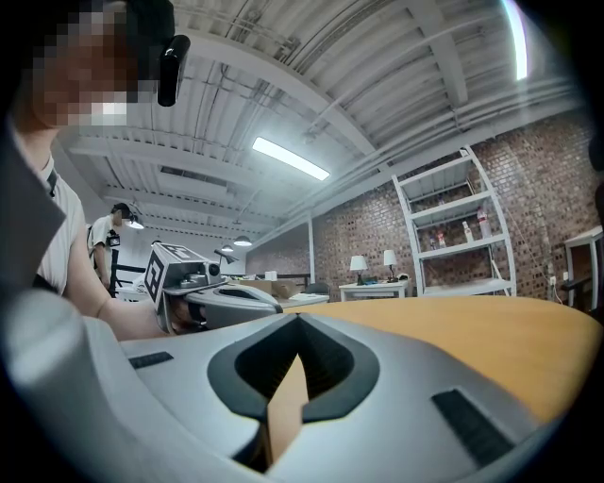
Q1. From this vantage point, how far off is the spot at x=356, y=203?
[A] 8 ft
[B] 2 ft
[C] 4 ft
[D] 1 ft
A1. A

Q2. What's the camera's distance to the spot at x=381, y=215?
[A] 4 ft
[B] 7 ft
[C] 5 ft
A2. B

Q3. What's the depth of the spot at x=407, y=230 in this frame?
[A] 6 ft
[B] 2 ft
[C] 12 ft
[D] 3 ft
A3. A

Q4. What distance is there between the spot at x=356, y=203 and the spot at x=407, y=230?
[A] 2 ft
[B] 3 ft
A4. B

